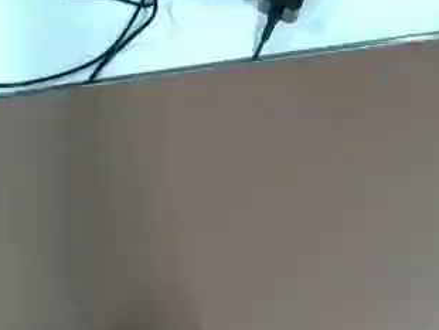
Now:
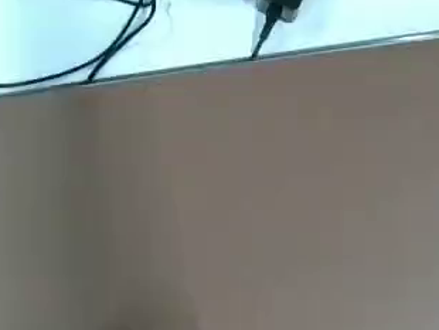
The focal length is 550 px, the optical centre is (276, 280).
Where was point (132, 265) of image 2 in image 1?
[133, 265]
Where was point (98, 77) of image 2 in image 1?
[99, 77]
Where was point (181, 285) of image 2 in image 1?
[183, 285]
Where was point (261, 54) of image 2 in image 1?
[262, 54]
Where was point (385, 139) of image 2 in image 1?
[386, 140]
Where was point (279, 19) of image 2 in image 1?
[280, 19]
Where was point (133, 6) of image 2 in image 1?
[135, 6]
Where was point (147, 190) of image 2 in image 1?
[149, 190]
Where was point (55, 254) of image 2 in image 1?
[57, 254]
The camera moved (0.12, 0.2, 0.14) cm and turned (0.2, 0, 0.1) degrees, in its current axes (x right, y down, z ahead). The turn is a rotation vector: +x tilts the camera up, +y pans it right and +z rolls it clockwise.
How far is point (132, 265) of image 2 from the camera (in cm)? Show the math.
Same point in image 1: (133, 265)
Lens distortion: small
Corrected for the turn = (133, 265) rotated by (-0.2, 0, -0.1) degrees = (133, 267)
Disparity in y = 267 - 265 = 2 px, too small to triangulate
Estimated depth ≈ 62.7 cm
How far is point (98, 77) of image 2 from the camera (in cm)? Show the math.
Same point in image 1: (99, 77)
Lens distortion: small
Corrected for the turn = (99, 77) rotated by (-0.2, 0, -0.1) degrees = (99, 79)
Disparity in y = 79 - 77 = 2 px, too small to triangulate
Estimated depth ≈ 64.2 cm
